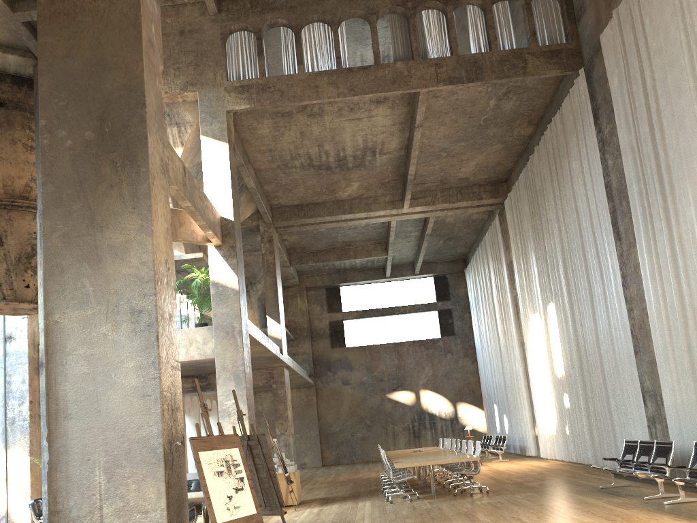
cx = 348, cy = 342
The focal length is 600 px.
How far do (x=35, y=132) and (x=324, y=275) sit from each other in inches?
884

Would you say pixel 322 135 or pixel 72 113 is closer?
pixel 72 113

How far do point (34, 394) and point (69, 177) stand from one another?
8.40 m

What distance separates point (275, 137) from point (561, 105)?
23.8 ft

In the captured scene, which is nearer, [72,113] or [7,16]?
[72,113]

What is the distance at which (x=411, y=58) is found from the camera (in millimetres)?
13721

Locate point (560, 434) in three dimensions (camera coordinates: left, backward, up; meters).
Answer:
(-6.01, -16.95, -2.62)

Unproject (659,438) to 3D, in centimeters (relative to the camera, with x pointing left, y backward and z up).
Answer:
(-597, -1150, -185)

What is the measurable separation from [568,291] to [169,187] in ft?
37.4

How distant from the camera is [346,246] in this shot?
25701 mm

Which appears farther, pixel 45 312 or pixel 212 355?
pixel 212 355

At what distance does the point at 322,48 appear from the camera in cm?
1388

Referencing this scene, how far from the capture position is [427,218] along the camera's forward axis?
22549 mm

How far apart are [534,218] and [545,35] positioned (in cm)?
501

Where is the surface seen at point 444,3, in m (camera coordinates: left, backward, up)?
(-2.18, -13.53, 7.67)

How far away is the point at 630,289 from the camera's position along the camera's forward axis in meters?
12.0

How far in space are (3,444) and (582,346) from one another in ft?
135

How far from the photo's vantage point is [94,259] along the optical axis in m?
5.76

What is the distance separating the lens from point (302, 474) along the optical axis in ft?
79.1

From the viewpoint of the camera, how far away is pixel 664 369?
10594 millimetres

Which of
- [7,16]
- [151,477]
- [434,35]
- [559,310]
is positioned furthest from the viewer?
[559,310]

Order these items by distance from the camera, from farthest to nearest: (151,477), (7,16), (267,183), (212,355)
(267,183) > (212,355) > (7,16) > (151,477)

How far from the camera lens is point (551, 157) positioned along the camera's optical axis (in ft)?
50.3
